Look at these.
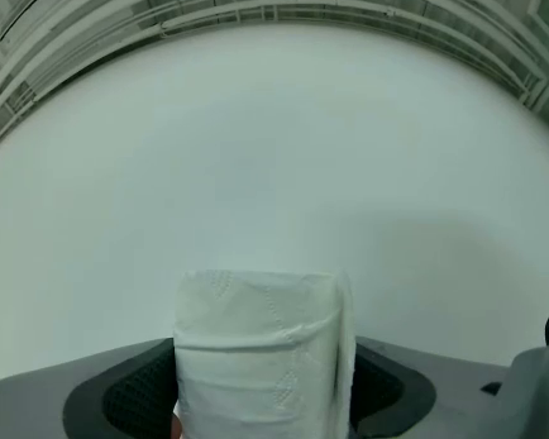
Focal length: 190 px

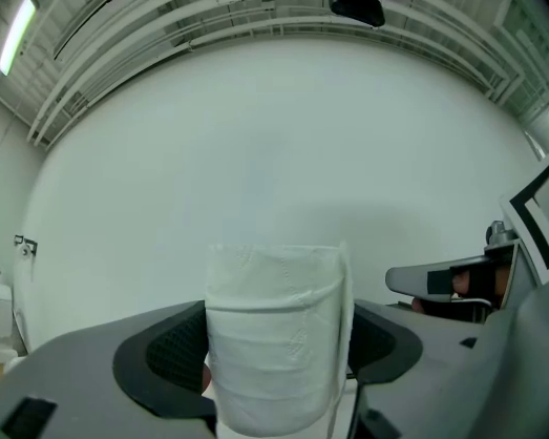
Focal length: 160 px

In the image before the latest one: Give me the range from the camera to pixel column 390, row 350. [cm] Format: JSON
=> {"value_cm": 7}
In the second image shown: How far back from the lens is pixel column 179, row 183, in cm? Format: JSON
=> {"value_cm": 35}
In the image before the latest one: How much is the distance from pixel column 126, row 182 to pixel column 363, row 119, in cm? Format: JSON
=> {"value_cm": 35}
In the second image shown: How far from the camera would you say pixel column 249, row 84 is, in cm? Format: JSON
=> {"value_cm": 49}
